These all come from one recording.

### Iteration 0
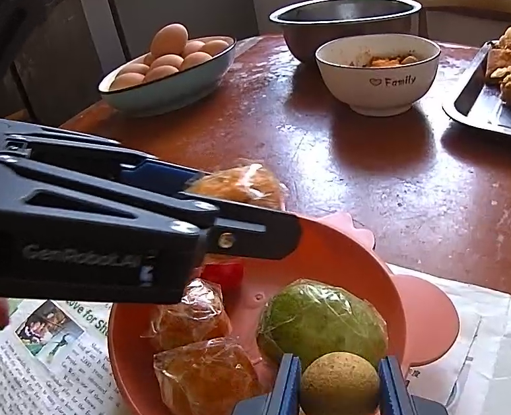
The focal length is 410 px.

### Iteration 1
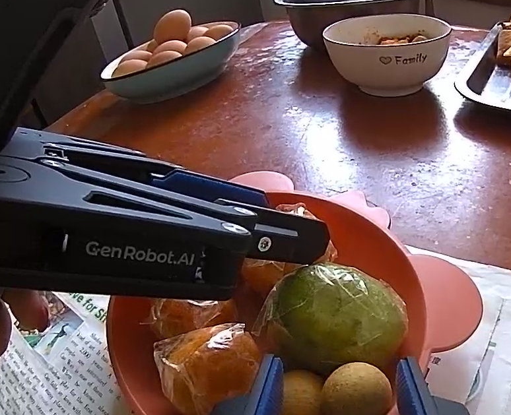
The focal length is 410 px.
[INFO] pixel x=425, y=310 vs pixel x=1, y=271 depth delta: 6.7 cm
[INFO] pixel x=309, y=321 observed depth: 13.8 cm
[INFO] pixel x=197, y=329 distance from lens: 16.0 cm
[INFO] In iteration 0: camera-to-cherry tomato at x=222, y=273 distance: 21.3 cm
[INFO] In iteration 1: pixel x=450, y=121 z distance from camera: 28.9 cm
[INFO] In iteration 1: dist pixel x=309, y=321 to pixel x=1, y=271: 10.2 cm
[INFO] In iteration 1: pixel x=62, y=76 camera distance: 96.5 cm
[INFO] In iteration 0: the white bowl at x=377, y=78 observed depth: 31.0 cm
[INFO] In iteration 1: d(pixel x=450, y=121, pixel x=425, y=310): 20.4 cm
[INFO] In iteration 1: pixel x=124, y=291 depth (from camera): 8.9 cm
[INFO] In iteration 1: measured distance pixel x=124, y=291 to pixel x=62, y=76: 107.5 cm
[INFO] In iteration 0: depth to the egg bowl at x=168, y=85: 43.7 cm
